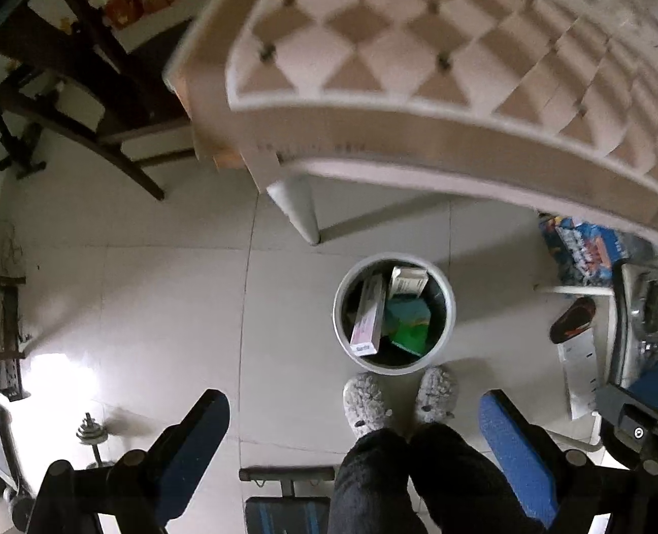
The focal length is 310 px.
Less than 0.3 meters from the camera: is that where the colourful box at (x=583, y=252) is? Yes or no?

no

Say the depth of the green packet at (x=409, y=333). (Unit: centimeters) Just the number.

58.4

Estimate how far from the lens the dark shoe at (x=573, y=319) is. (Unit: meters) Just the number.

0.770

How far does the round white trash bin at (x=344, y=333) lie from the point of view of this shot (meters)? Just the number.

0.586

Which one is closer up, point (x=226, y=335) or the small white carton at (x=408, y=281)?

small white carton at (x=408, y=281)

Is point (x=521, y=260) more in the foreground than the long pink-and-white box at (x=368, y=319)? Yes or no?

no

